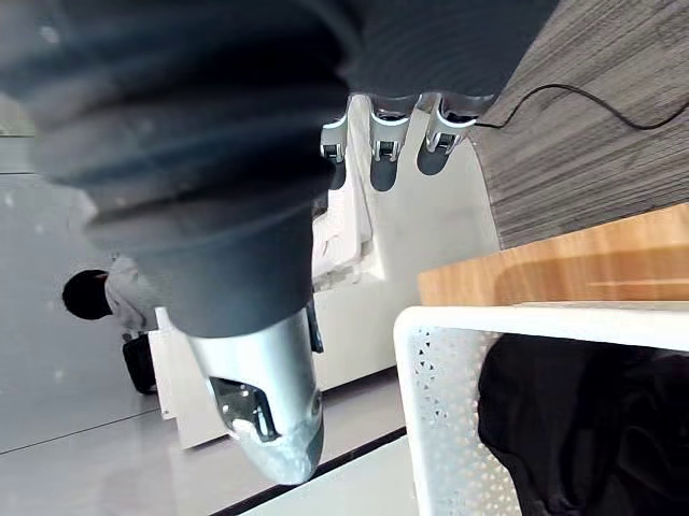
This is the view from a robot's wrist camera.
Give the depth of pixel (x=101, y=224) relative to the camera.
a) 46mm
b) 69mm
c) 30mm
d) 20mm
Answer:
a
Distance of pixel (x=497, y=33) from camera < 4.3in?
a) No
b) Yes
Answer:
b
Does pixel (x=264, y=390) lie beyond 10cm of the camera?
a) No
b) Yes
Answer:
a
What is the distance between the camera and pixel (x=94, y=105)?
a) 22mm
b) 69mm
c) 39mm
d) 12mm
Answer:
c
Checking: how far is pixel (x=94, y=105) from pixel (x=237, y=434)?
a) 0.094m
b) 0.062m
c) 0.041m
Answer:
b
